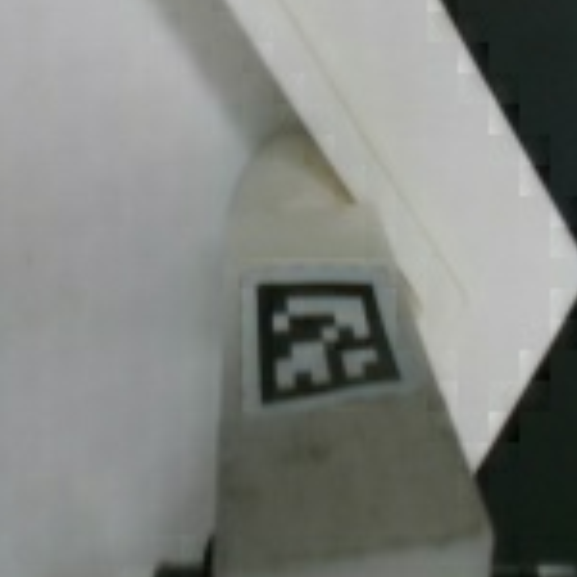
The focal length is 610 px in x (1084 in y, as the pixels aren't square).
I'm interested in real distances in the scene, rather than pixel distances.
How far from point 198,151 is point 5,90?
0.143 ft

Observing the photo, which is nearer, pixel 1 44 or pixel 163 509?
pixel 1 44

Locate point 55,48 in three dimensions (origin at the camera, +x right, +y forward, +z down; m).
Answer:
(-0.053, 0.140, -0.031)

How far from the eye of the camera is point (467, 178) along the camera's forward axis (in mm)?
124

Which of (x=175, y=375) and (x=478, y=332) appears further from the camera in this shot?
(x=175, y=375)

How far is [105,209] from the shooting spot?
0.150 m

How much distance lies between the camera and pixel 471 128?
121 mm

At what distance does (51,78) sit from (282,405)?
0.300ft

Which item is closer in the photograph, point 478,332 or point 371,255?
point 371,255

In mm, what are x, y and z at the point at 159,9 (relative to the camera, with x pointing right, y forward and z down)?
(-29, 140, -36)

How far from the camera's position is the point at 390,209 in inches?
4.94

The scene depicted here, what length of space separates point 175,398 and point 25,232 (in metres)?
0.043

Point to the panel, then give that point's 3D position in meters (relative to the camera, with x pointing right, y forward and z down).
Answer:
(28, 225), at (-0.063, 0.149, -0.009)

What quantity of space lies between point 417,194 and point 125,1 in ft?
0.229

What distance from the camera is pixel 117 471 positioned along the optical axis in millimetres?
166

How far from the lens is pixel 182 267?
0.507 ft

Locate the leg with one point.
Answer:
(328, 378)

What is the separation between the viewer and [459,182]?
4.87 inches

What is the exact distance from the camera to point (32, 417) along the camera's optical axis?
0.161 metres
